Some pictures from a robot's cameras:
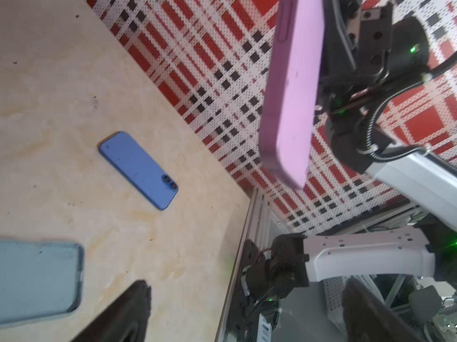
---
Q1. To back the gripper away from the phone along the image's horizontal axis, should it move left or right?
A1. right

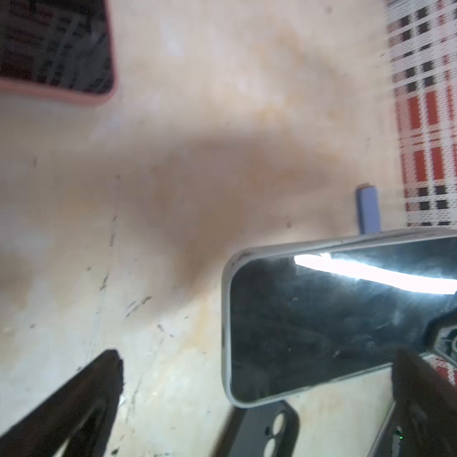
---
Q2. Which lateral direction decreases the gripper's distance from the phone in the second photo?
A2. right

